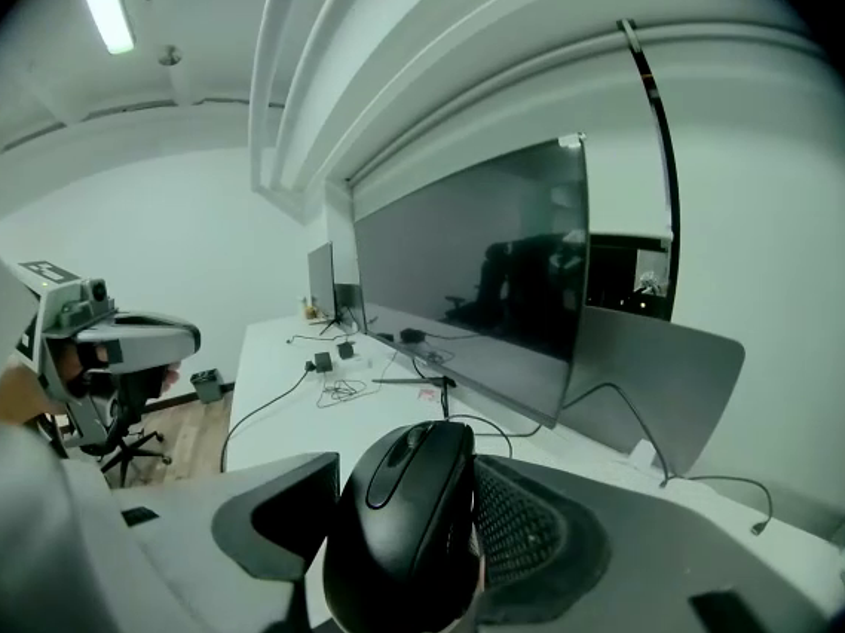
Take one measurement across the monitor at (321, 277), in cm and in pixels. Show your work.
True size: about 38.4 cm
Edges: (319, 247), (324, 316)
Size in the image = sqrt((324 - 319)^2 + (316 - 247)^2) = 69 px
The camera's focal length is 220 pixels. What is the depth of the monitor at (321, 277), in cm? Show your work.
Distance = focal length * true size / size in the image = 220 * 38.4 / 69 = 122.4 cm
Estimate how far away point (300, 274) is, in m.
2.27
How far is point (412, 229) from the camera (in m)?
0.42
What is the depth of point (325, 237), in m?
1.58
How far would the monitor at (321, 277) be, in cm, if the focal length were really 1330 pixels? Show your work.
Distance = focal length * true size / size in the image = 1330 * 38.4 / 69 = 740.2 cm
